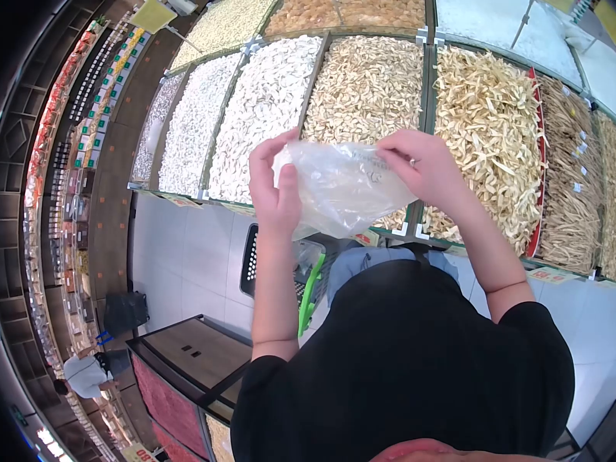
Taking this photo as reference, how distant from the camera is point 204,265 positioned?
6.315 ft

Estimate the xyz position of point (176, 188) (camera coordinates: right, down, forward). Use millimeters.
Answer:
(-601, -196, 947)

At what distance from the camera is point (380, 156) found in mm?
286

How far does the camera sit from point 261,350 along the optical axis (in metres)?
0.37

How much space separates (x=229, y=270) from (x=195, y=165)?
1.14m

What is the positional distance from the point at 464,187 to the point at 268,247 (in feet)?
0.90

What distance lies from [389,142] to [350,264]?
0.49 meters

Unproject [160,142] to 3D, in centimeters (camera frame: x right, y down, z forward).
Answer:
(-76.7, -45.4, 98.9)

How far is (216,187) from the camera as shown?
0.85 metres

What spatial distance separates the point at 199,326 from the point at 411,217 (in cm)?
158.0

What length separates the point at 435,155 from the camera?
238mm

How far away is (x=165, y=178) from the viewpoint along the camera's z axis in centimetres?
100.0

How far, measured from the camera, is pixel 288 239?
33.2cm

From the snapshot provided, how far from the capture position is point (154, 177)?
3.257 feet

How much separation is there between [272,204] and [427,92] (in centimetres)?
71.7

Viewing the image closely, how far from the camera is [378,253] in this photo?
2.242 feet

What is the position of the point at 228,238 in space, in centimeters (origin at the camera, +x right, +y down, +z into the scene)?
(-64.2, 5.3, 183.8)
